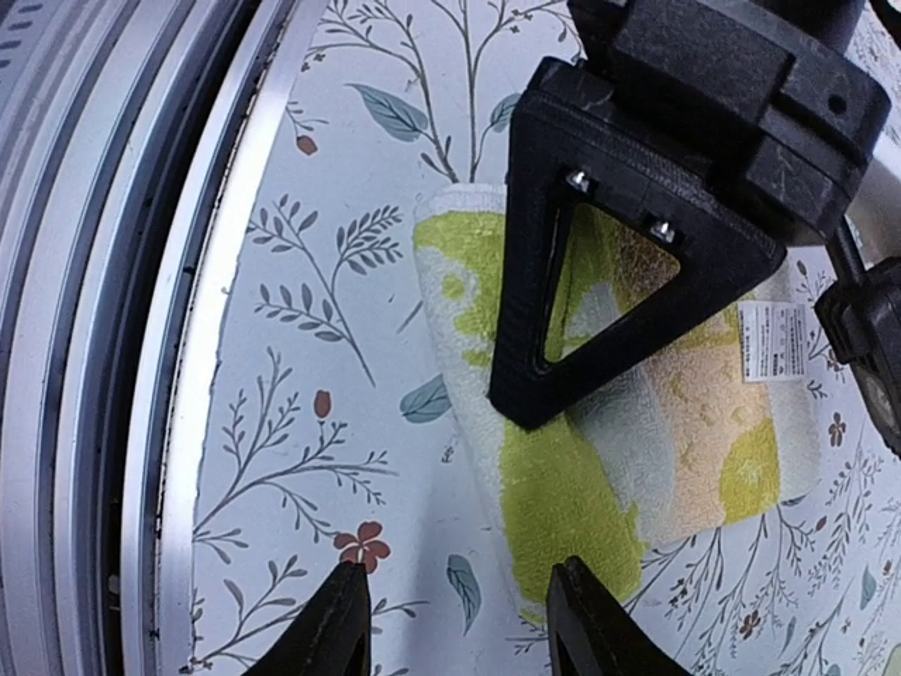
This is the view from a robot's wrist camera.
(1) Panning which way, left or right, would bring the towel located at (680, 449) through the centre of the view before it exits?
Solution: Right.
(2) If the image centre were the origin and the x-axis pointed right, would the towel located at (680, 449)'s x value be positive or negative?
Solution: Positive.
